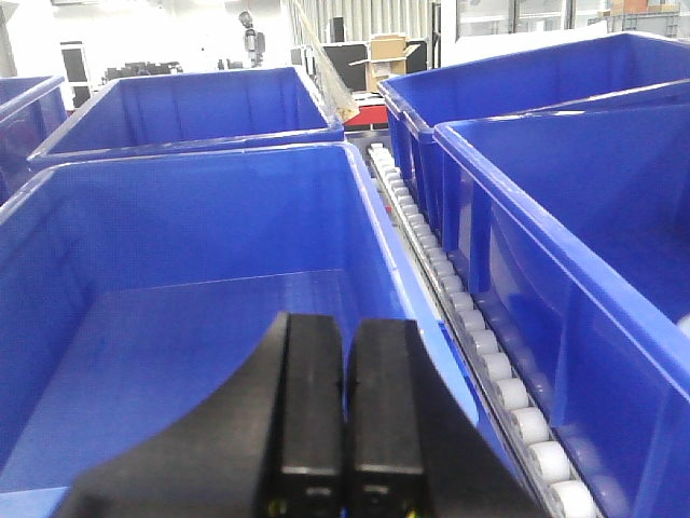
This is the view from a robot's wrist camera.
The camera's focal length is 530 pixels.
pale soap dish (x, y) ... can't see any pale soap dish
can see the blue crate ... 1
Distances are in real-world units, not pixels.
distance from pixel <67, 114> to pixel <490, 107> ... 30.9 inches
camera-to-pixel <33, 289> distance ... 19.0 inches
